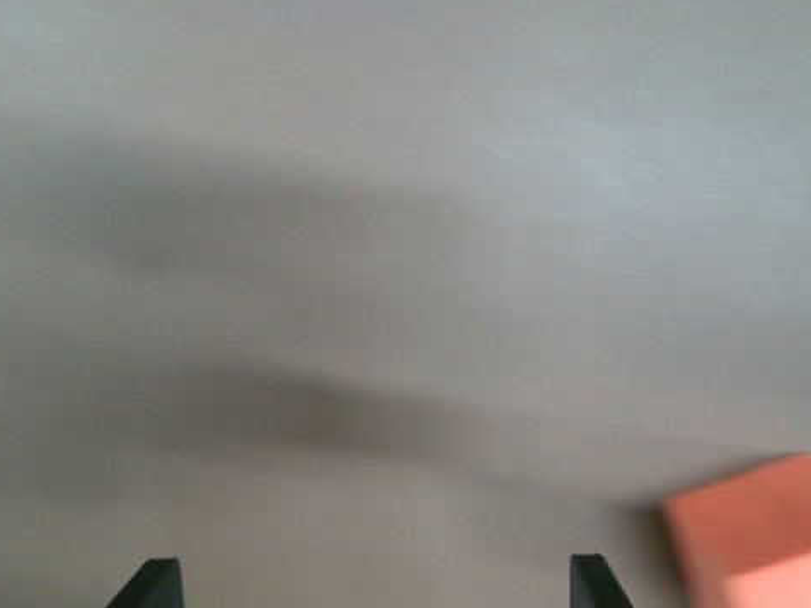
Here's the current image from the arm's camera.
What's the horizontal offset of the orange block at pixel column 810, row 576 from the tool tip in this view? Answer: 13.7 centimeters right
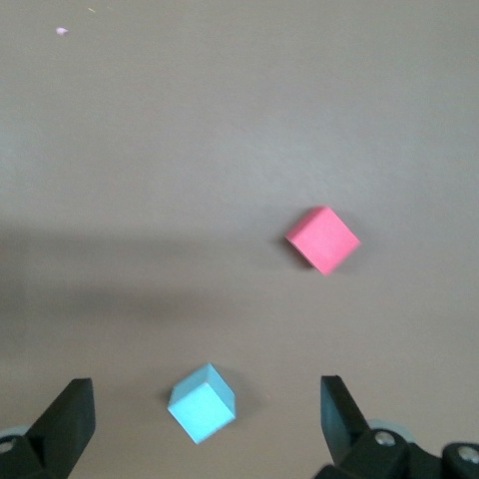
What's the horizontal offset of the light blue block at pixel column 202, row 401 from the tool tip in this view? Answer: 2.6 centimeters left
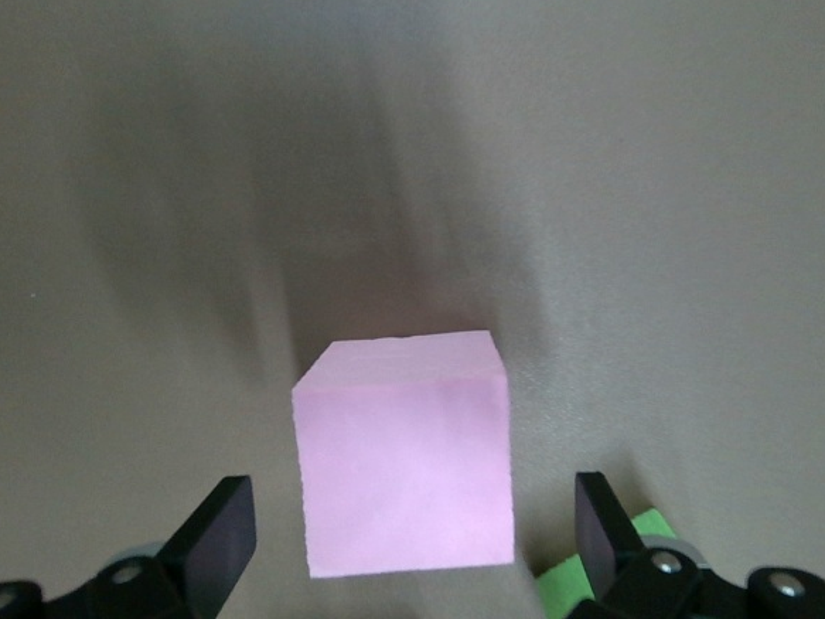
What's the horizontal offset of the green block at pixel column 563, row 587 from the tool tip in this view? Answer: 5.6 centimeters right
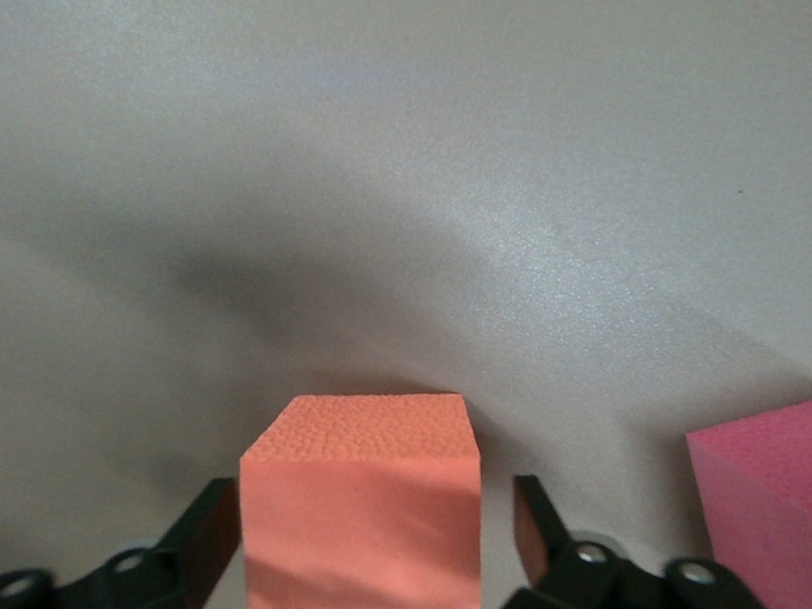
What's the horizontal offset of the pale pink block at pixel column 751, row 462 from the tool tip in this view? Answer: 10.8 centimeters right
